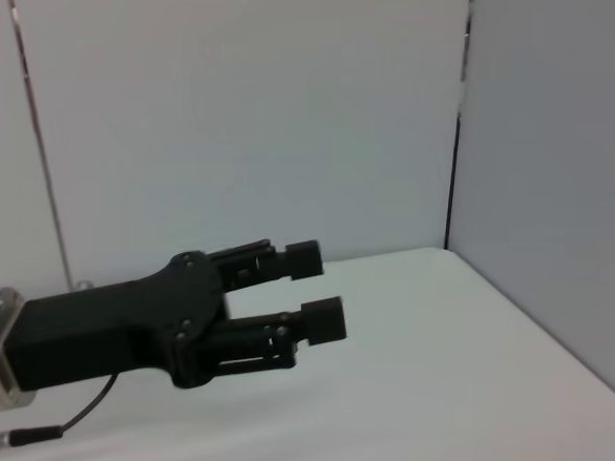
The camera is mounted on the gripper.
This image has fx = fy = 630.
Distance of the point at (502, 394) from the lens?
50.1 centimeters
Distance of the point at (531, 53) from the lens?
54.4 centimeters
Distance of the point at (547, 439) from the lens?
45.8 centimeters
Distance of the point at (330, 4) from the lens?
57.5 centimeters
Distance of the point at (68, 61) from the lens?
53.5 centimeters
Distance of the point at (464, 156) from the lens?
66.7 centimeters
